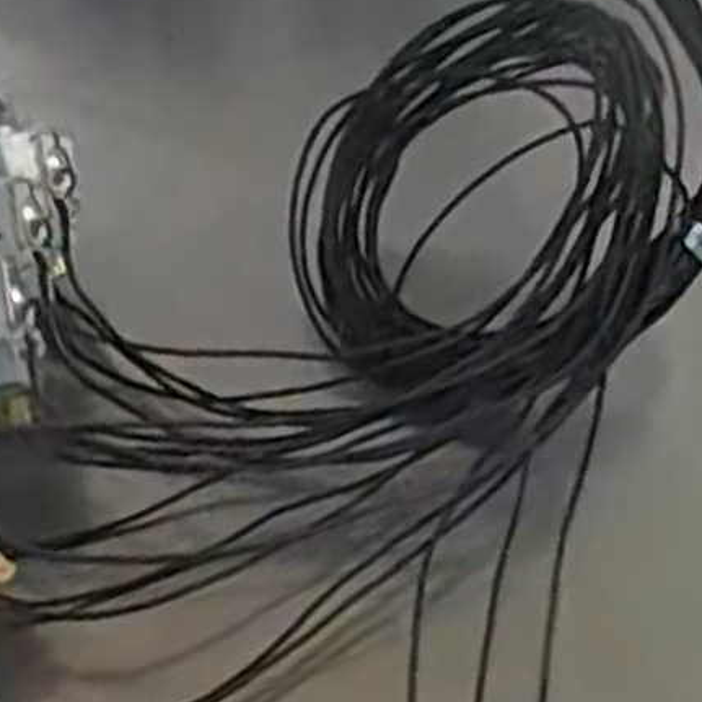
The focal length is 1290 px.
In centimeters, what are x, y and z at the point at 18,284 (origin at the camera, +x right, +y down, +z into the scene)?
(-11.1, -2.2, 43.8)

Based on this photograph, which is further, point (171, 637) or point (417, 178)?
point (417, 178)

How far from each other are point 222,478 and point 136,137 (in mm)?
182

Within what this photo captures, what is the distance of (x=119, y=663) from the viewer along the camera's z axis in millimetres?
457

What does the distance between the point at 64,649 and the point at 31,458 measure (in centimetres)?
7.0

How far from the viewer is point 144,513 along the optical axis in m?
0.470

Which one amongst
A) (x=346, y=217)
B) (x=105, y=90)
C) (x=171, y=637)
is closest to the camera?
(x=171, y=637)

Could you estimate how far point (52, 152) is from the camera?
496 millimetres

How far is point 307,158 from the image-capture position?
0.498 metres

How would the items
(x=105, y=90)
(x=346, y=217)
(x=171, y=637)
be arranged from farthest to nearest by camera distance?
(x=105, y=90) > (x=346, y=217) > (x=171, y=637)

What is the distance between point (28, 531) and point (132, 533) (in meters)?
0.037

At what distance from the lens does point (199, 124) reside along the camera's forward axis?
1.923ft

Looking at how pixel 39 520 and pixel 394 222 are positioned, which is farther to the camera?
pixel 394 222

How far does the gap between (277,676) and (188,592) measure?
45 millimetres

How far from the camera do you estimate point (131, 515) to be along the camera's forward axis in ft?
1.541

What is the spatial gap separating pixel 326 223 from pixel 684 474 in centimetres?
18.3

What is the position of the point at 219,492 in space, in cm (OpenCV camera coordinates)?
(-4.8, 5.2, 47.4)

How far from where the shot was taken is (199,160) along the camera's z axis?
576mm

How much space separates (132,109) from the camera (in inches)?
23.17

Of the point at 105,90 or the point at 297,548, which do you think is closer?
the point at 297,548

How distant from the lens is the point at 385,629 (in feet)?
1.527

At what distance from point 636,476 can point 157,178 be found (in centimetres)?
24.3

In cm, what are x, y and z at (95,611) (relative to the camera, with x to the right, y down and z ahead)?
(-9.1, 9.3, 46.0)
